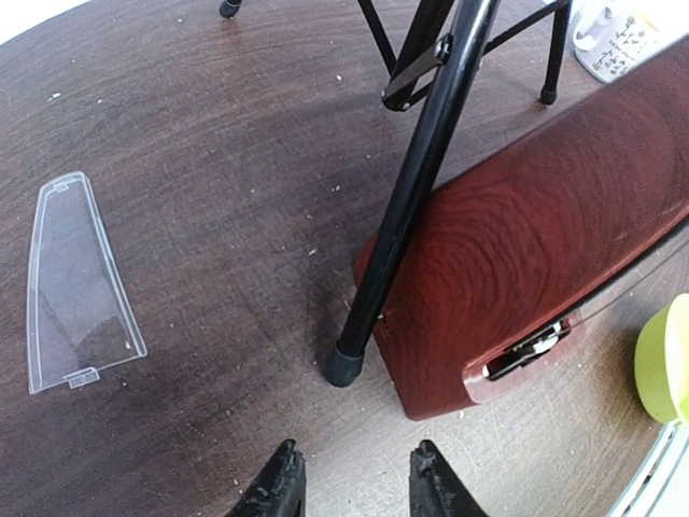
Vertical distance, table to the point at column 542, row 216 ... 12.8 cm.
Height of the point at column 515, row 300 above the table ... 10.6 cm.
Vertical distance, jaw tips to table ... 9.4 cm.
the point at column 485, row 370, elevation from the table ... 7.0 cm.
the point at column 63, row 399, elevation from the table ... 0.0 cm.
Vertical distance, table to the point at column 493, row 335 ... 9.1 cm.
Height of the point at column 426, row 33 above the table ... 8.4 cm.
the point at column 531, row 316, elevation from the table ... 10.8 cm.
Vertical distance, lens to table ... 19.8 cm.
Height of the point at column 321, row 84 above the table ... 0.0 cm.
